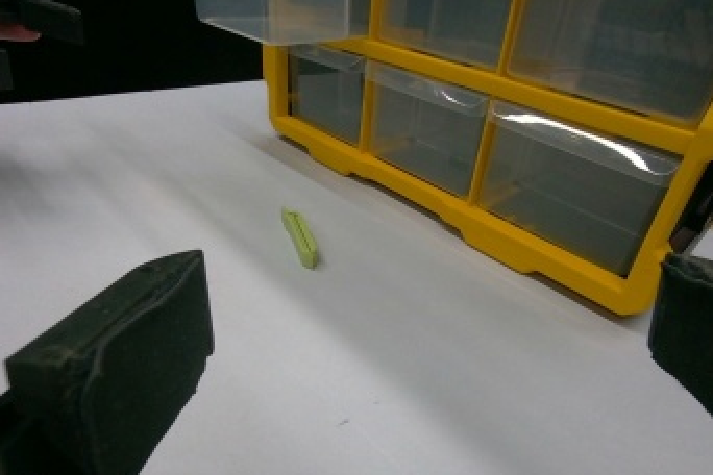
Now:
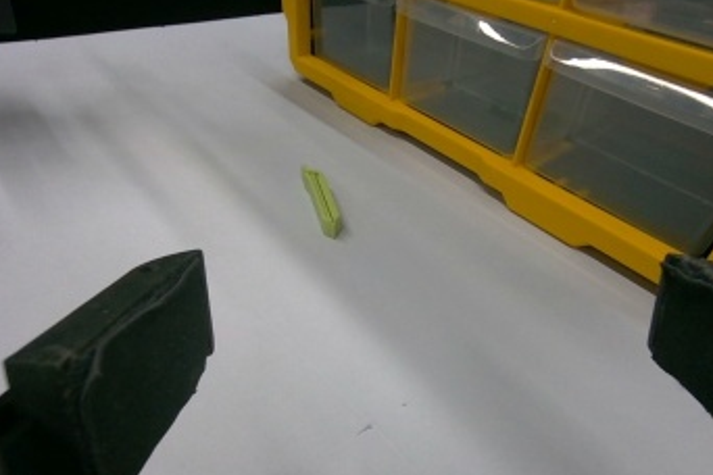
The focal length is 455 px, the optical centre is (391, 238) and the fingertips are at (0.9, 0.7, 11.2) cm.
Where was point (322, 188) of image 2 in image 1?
[301, 227]
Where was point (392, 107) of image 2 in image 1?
[362, 159]
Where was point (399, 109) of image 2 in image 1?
[368, 160]
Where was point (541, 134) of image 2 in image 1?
[491, 179]
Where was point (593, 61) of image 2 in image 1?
[526, 116]
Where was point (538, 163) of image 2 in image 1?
[490, 203]
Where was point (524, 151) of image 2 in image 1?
[477, 192]
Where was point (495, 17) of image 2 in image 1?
[447, 82]
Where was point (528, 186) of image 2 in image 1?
[482, 222]
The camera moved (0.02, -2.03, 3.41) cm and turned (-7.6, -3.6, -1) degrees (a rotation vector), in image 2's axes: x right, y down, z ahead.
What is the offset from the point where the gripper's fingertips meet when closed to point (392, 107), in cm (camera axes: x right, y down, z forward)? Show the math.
Match in image 1: (362, 159)
Lens distortion: small
With the camera's turn undone = (362, 159) rotated by (7.6, 3.6, 1) degrees = (392, 95)
Parallax in y = 95 - 107 = -12 px
Pixels from centre = 95 - 238 = -143 px
Depth = (focal length * move down - pixels from centre * move ahead) / parallax = (455 * (-2.03) - (-143) * 3.41) / (-12) = (-923.65 - (-487.63)) / (-12) = -436.02 / (-12) = 36.3 cm
Right of the camera = (x - centre x) * depth / focal length = (392 - 391) * 36.3 / 455 = 0.1 cm
Down from the camera = (y - centre y) * depth / focal length = (107 - 238) * 36.3 / 455 = -10.5 cm
From the fingertips = (right, down, depth) - fingertips = (0.1, -10.5, 36.3) - (0.9, 0.7, 11.2) = (-0.8, -11.2, 25.1) cm
Would the fingertips close on that exact spot? no
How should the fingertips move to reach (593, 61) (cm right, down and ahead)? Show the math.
Match in image 1: (526, 116)
Lens distortion: small
With the camera's turn undone = (526, 116) rotated by (7.6, 3.6, 1) degrees = (568, 48)
Parallax in x = 568 - 593 = -25 px
Pixels from centre = 568 - 391 = 177 px
Depth = (focal length * move right - pixels from centre * move ahead) / parallax = (455 * 0.02 - 177 * 3.41) / (-25) = (9.1 - 603.57) / (-25) = -594.47 / (-25) = 23.8 cm
Right of the camera ≈ 10.7 cm
Down from the camera ≈ -9.4 cm
From the fingertips = (right, down, depth) - fingertips = (10.7, -9.4, 23.8) - (0.9, 0.7, 11.2) = (9.8, -10.1, 12.6) cm
Would the fingertips close on that exact spot? no
